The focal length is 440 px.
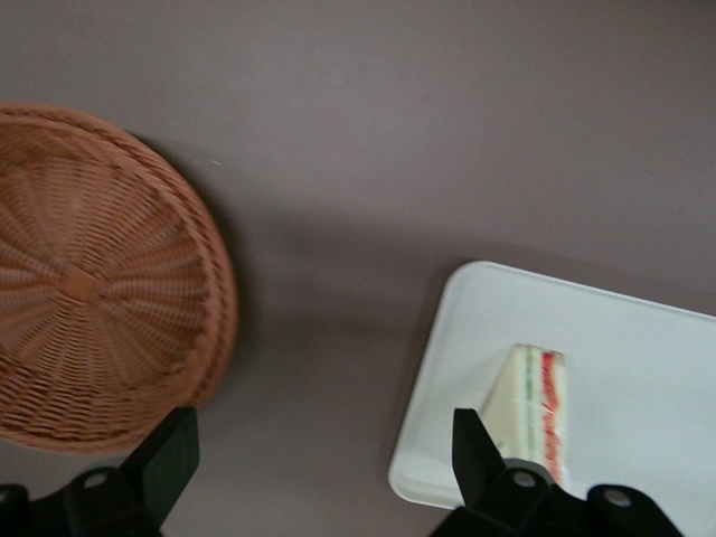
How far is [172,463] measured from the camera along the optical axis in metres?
0.13

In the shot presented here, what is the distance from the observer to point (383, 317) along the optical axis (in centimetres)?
41.4

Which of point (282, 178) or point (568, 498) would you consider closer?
point (568, 498)

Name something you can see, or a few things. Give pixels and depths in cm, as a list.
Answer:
- tray (638, 358): 42.6 cm
- sandwich (531, 403): 38.9 cm

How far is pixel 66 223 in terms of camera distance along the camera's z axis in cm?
37.5

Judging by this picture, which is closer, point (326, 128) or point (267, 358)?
point (326, 128)

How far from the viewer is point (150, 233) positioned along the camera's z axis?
376 millimetres

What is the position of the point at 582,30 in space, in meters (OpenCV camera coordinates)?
(0.181, -0.200, 0.353)

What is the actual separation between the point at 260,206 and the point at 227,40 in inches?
5.35

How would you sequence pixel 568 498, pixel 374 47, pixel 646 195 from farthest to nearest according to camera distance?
pixel 646 195
pixel 374 47
pixel 568 498

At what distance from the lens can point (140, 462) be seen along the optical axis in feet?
0.37

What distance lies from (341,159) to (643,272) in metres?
0.30

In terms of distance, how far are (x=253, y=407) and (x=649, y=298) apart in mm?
400

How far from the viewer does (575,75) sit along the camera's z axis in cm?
36.2

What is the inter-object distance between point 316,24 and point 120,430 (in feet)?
1.28

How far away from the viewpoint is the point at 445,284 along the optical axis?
406 millimetres

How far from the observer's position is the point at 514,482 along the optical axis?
102mm

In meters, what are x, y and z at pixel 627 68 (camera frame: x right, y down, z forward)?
(0.223, -0.172, 0.361)
